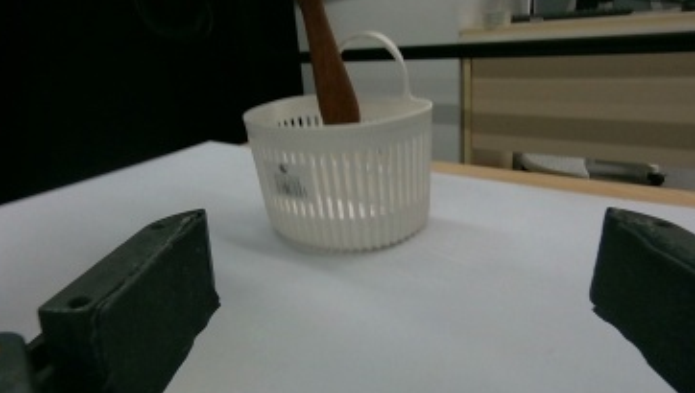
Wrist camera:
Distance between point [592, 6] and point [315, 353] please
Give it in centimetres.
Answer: 181.8 cm.
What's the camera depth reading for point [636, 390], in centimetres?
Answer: 18.2 cm.
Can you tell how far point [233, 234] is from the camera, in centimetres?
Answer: 37.7 cm.
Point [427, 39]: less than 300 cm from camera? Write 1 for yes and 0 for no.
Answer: 1
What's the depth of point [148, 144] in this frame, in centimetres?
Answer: 113.8 cm.
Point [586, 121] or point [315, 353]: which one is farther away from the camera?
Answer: Point [586, 121].
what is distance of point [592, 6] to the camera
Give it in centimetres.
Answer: 154.6 cm.
